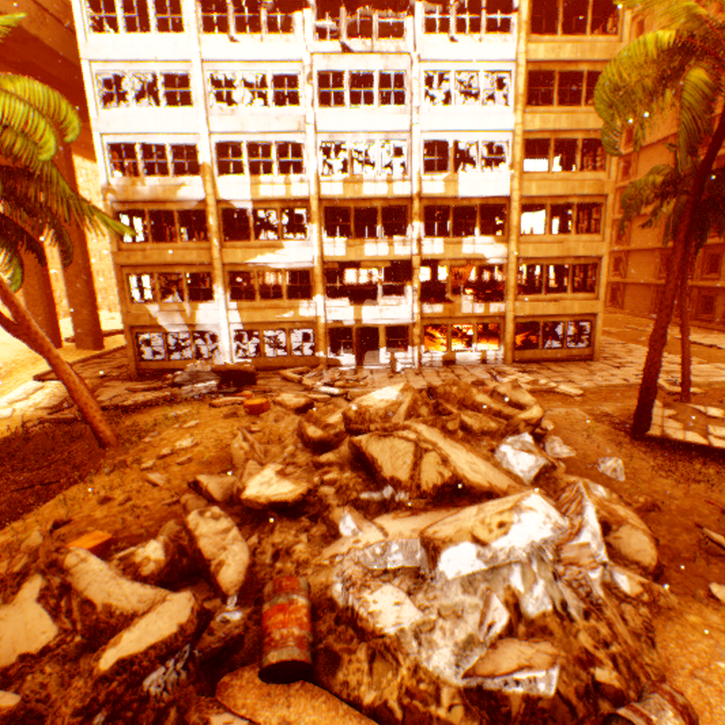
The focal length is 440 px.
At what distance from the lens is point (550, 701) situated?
12.3ft

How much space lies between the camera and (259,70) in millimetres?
20718

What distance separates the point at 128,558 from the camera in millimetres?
5299

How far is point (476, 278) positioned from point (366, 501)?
4306 centimetres

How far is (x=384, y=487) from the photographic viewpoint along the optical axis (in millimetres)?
7580

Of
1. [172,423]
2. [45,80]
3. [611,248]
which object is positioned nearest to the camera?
[172,423]

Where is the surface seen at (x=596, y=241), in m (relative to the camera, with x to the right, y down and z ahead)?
(12.28, -6.32, 22.27)

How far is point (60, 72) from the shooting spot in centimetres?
2573

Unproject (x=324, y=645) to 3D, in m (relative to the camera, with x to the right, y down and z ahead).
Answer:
(-0.41, 3.16, 4.83)

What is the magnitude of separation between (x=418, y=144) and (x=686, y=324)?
14188mm

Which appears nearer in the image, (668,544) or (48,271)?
(668,544)

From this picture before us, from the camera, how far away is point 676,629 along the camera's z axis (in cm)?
556

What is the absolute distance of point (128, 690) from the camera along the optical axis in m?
3.85

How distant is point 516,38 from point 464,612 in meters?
24.6

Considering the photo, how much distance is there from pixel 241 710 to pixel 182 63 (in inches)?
974

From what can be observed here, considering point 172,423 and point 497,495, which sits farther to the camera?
point 172,423

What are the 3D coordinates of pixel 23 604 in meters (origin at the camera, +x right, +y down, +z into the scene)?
(-3.31, 2.38, 4.41)

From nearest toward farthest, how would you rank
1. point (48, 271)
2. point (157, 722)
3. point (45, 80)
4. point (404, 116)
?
point (157, 722) → point (404, 116) → point (45, 80) → point (48, 271)

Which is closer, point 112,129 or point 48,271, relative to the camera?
point 112,129

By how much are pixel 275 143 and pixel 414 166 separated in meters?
6.77

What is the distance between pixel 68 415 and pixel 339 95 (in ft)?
70.5

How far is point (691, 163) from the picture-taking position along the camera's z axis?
12642mm

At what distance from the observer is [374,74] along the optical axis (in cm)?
2077
